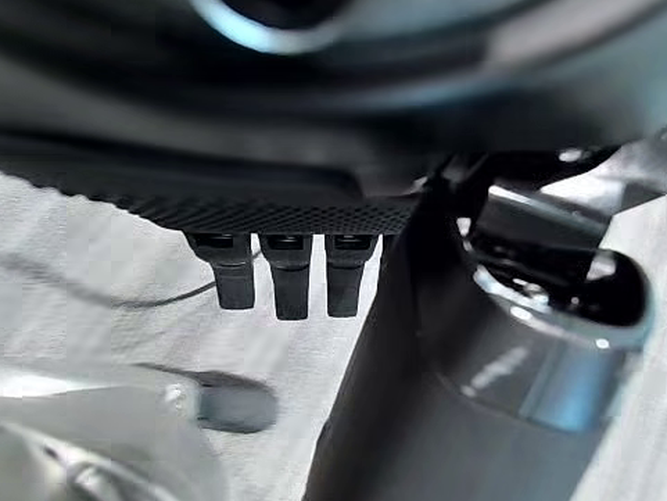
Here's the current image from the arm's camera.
### between point [60, 296] and point [524, 311] which is further from camera
Point [60, 296] is further.

### Camera-to-point [454, 183] range (cm)?
It's roughly 6.7cm from the lens.

### Point [391, 422] is how far from the camera (cm)?
I'd say 6.5cm.

### what depth is point [456, 111] at
Report lengths in cm.
5.3cm or so.

### how far away is point [499, 401] from the camera in this shot
Report lengths in cm.
About 5.6cm from the camera.

### Roughly how far is point [60, 296] from point [391, 422] in the actual scene (cm)?
63.3cm or so.

### Can you tell how far point [585, 446] is from the camera (cm)?
5.9cm from the camera.

